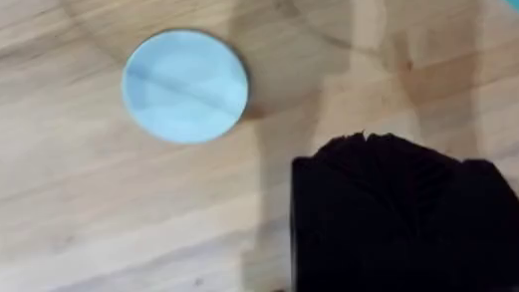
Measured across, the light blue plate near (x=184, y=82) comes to 11.5cm.
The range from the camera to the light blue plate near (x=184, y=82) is 34.3cm.
